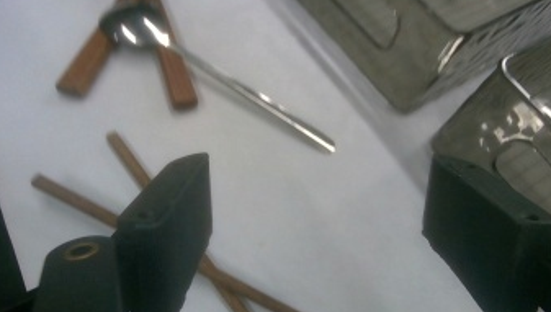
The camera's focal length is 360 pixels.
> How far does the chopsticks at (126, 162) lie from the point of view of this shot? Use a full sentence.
The depth at the chopsticks at (126, 162) is 0.209 metres.
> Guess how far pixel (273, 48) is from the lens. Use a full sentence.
The camera is separated from pixel (273, 48) by 0.265 metres.
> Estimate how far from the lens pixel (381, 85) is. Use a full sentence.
Seen from the camera, pixel (381, 85) lies at a depth of 0.244 metres.
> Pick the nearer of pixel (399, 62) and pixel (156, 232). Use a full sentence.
The nearer to the camera, of pixel (399, 62) and pixel (156, 232), is pixel (156, 232).
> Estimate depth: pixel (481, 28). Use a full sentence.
Looking through the camera, pixel (481, 28) is about 0.182 metres away.
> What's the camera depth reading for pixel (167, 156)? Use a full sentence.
Pixel (167, 156) has a depth from the camera of 0.217 metres.
